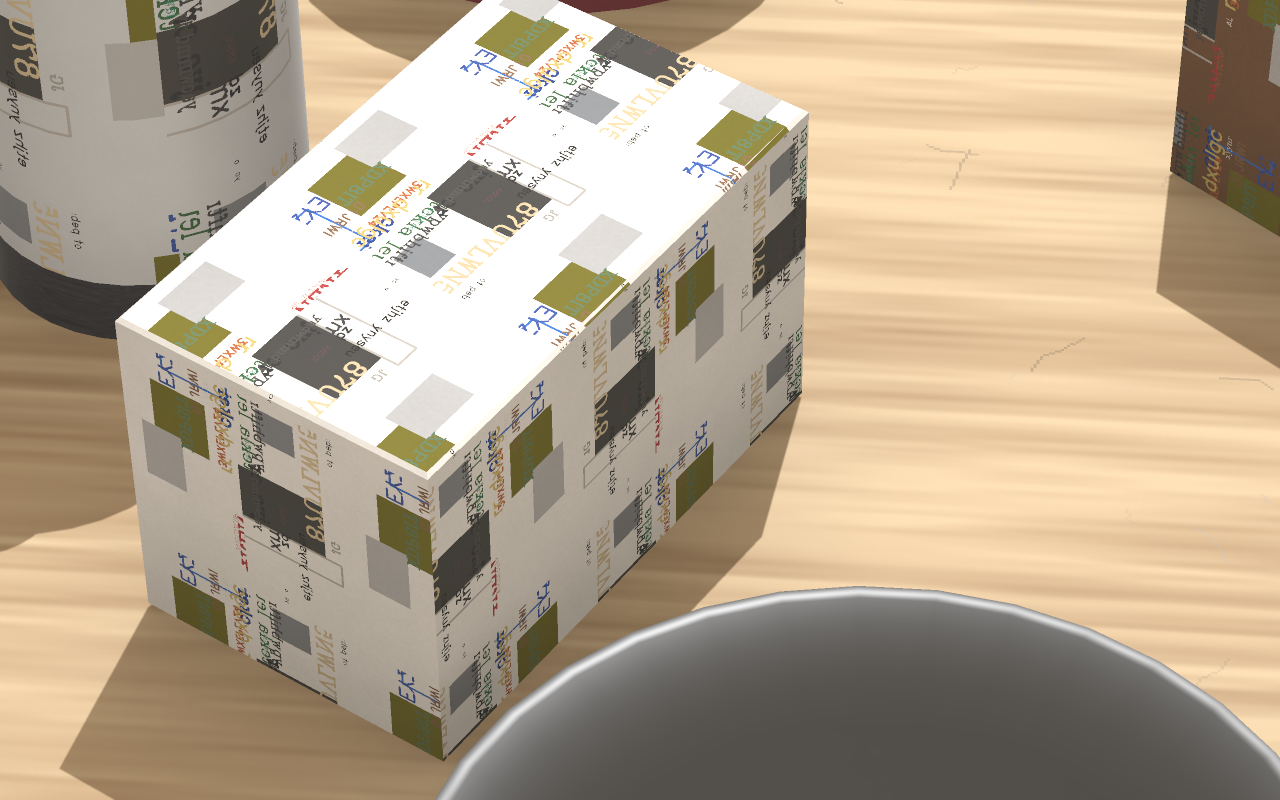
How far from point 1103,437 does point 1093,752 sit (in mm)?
94

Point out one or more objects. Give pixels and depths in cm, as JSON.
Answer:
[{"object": "box", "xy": [467, 362], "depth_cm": 78.9}]

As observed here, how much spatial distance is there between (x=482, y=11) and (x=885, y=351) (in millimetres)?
108

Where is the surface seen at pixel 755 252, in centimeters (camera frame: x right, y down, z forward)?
(2.1, -2.7, 84.3)

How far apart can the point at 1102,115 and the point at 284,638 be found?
22.6 centimetres

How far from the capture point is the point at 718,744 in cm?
80.9

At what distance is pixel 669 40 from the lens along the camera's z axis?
966mm

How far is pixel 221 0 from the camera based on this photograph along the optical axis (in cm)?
85.0

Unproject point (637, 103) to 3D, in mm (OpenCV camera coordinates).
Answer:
(0, -55, 838)

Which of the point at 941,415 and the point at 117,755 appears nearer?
the point at 117,755

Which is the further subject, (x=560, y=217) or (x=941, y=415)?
(x=941, y=415)

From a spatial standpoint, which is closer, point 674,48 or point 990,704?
point 990,704

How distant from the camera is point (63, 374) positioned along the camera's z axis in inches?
35.19

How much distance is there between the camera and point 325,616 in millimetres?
814

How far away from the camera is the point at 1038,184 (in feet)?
3.059

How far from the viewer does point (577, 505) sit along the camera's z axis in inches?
32.39

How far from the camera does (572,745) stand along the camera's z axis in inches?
31.51

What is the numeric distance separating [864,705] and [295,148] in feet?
0.563
